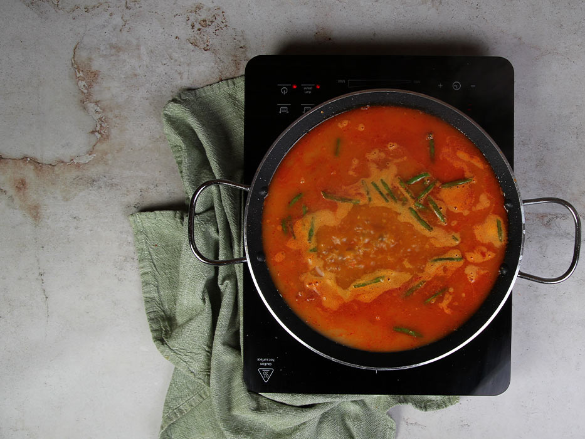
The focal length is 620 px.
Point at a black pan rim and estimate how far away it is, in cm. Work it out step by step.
Position in the image: (322, 340)
Edge pixels: (365, 367), (401, 91)
Span in the image = √((401 - 365)² + (367 - 91)²) = 278 px
Physical span ≈ 27.4 cm
Depth = focal length · physical span / span in the image = 620 · 27.4 / 278 = 61.1 cm
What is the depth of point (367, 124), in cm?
61.7
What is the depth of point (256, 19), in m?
0.711
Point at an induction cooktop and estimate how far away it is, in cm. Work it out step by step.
Position in the image: (300, 97)
Edge pixels: (365, 392), (375, 58)
Span in the image = √((375 - 365)² + (392 - 58)²) = 334 px
Physical span ≈ 36.0 cm
Depth = focal length · physical span / span in the image = 620 · 36.0 / 334 = 66.8 cm
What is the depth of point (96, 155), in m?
0.719
